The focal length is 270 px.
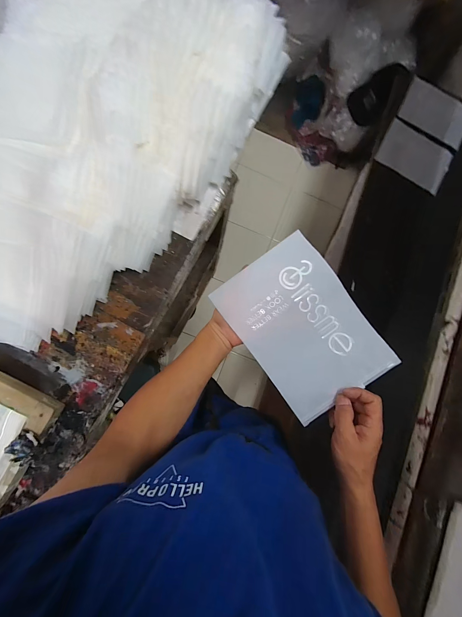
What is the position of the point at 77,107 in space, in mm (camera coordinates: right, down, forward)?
(-259, -339, 457)

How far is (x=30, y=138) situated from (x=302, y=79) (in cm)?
156.6

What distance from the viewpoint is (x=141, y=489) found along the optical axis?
0.752 ft

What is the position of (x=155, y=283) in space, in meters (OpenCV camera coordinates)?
(-0.140, -0.046, 0.493)

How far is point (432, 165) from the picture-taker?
941 mm

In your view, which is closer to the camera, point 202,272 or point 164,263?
point 164,263

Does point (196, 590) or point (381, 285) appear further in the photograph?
point (381, 285)

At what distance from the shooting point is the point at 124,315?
0.481 m

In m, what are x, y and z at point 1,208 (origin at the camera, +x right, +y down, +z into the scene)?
(-0.379, -0.165, 0.441)

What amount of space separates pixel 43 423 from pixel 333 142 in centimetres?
162.1

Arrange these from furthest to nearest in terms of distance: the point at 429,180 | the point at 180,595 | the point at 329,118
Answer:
the point at 329,118, the point at 429,180, the point at 180,595

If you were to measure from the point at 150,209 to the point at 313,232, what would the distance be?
1.169m

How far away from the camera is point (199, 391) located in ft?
1.293

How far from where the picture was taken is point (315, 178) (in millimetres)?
1498

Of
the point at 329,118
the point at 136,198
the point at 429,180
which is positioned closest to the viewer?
the point at 136,198

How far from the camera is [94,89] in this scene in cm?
42.9

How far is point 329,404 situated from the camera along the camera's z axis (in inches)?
15.54

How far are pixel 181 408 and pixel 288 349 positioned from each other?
0.600ft

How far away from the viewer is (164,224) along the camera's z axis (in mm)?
468

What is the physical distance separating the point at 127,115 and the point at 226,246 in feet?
2.822

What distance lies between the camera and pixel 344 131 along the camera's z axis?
4.305 ft

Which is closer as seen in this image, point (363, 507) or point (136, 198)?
point (363, 507)

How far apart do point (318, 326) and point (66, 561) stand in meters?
0.364
